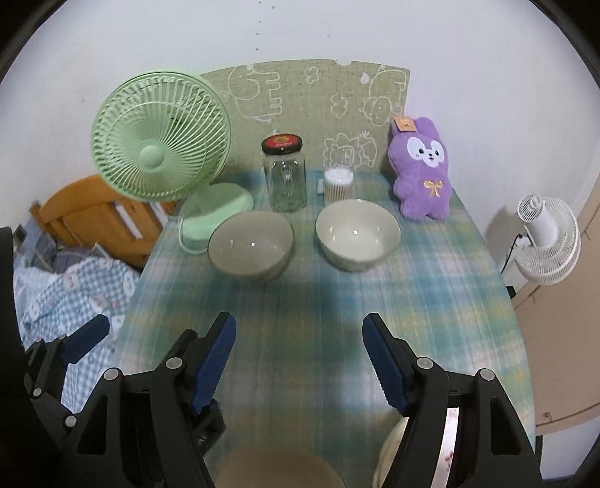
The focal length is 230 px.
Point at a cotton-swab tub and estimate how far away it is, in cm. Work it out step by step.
Location: (338, 186)
Opposite edges: (323, 186), (353, 185)
Span in pixels = sqrt((353 - 323)^2 + (186 - 185)^2) = 30 px
Actual span ≈ 5.4 cm
Depth = focal length * actual span / span in pixels = 230 * 5.4 / 30 = 41.4 cm
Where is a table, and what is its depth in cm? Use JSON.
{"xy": [431, 300], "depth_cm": 31.1}
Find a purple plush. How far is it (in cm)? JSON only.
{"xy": [422, 169], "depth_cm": 37.0}
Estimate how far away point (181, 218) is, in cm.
43.4
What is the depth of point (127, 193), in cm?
28.1
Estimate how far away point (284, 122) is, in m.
0.428
